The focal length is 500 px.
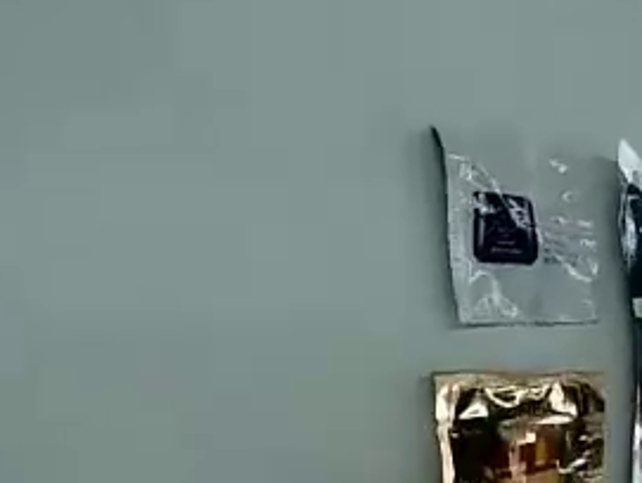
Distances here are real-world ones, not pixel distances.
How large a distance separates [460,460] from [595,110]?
0.15 metres

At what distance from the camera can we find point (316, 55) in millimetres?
141

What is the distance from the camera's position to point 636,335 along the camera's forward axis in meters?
0.15

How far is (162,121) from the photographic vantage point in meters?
0.12

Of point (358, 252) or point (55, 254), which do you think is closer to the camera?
point (55, 254)

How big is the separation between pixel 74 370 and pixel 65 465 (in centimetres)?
2.1

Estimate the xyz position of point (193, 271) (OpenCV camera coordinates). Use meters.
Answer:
(-0.030, 0.006, 0.114)

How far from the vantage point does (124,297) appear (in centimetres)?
10.8

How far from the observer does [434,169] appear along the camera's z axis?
0.470 ft

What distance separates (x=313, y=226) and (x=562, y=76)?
0.410ft

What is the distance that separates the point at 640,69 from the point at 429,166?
15.3 centimetres

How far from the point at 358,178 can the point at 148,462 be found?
0.288ft

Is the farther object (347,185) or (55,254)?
(347,185)

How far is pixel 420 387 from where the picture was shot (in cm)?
12.3

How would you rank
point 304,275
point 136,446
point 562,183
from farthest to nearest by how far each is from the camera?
point 562,183 > point 304,275 > point 136,446

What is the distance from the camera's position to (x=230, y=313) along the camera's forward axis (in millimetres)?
114

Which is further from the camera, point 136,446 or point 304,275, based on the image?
point 304,275

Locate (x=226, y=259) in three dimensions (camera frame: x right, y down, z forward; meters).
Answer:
(-0.023, 0.004, 0.118)

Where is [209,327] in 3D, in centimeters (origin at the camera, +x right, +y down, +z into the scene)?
(-2.6, 1.9, 11.2)

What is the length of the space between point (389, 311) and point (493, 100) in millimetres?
84

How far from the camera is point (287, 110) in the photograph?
13.4 cm

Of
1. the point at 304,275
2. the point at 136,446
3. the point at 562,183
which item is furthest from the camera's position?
the point at 562,183

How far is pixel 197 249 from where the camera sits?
11.6 cm
